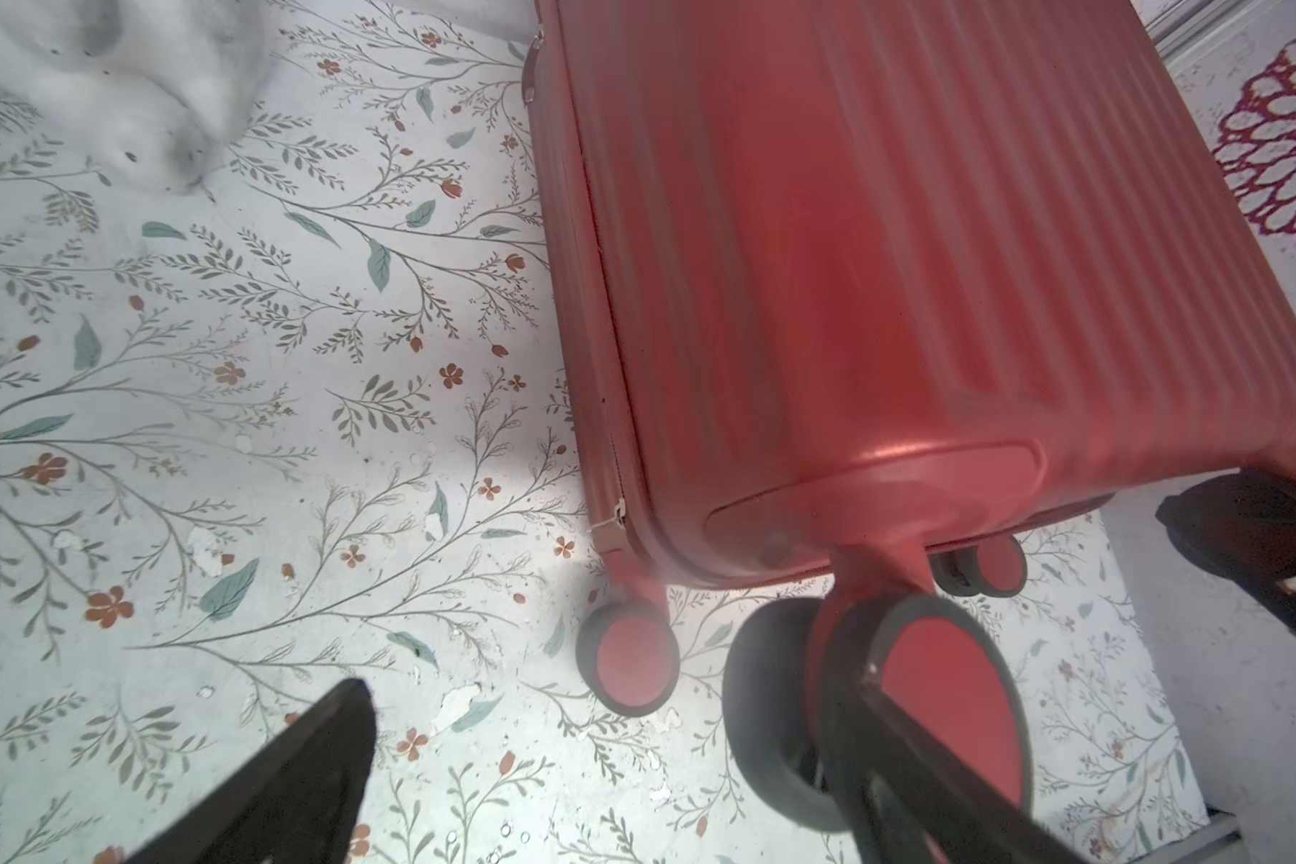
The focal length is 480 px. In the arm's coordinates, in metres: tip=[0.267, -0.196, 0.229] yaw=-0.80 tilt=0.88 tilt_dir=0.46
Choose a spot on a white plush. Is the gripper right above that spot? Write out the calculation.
White plush: at (145, 91)
Spot straight below the gripper: (490, 646)
Gap right in the picture ≈ -0.207 m
Gap up in the picture ≈ 0.261 m
Picture right, in the arm's axes = (cos(yaw), sin(yaw)) = (cos(-0.80), sin(-0.80)) = (0.697, -0.717)
Picture up, in the arm's axes = (-sin(yaw), cos(yaw)) = (0.717, 0.697)
Move = gap right × picture right + gap up × picture up = -0.207 × (0.697, -0.717) + 0.261 × (0.717, 0.697) = (0.043, 0.330) m
Goal = tip + move = (0.267, -0.196) + (0.043, 0.330) = (0.310, 0.134) m
Distance to move = √(0.043² + 0.330²) = 0.333 m
Lined up (within 0.02 m)? 0.333 ≥ 0.02, so no
